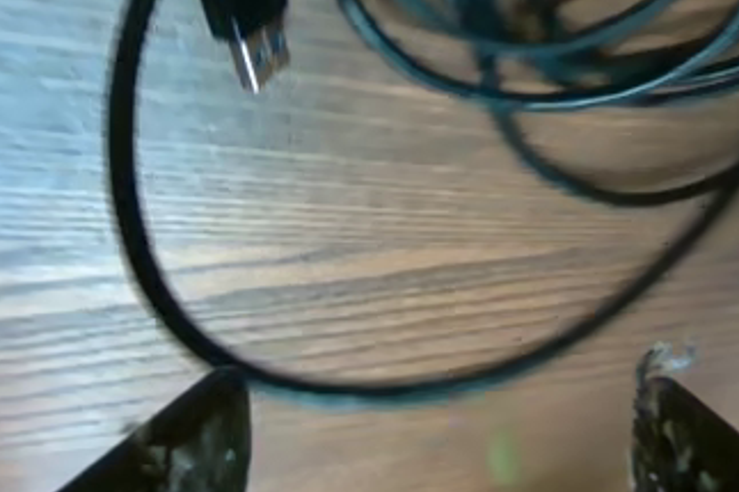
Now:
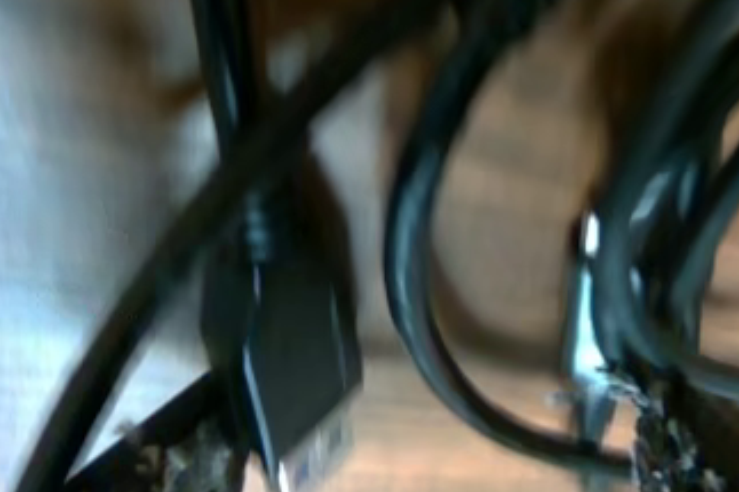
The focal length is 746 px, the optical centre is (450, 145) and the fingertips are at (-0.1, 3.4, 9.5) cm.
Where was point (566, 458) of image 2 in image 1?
[472, 92]
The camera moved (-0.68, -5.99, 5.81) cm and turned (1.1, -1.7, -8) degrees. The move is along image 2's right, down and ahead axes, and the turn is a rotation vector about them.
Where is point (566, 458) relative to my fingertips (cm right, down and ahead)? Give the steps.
Match in image 1: (472, 92)
Lens distortion: small
With the camera's turn undone = (472, 92) rotated by (-1.1, 1.7, 8) degrees = (500, 111)
Shift in y = 111 - 458 = -347 px
Pixels from centre = 111 - 145 = -34 px
Depth = (focal length * move down - pixels from centre * move ahead) / shift = (746 * (-5.99) - (-34) * 5.81) / (-347) = (-4468.54 - (-197.54)) / (-347) = -4271 / (-347) = 12.3 cm
Right of the camera = (x - centre x) * depth / focal length = (566 - 450) * 12.3 / 746 = 1.9 cm
Down from the camera = (y - centre y) * depth / focal length = (458 - 145) * 12.3 / 746 = 5.2 cm
From the fingertips = (right, down, depth) - fingertips = (1.9, 5.2, 12.3) - (-0.1, 3.4, 9.5) = (2.0, 1.8, 2.8) cm
Between the fingers? no
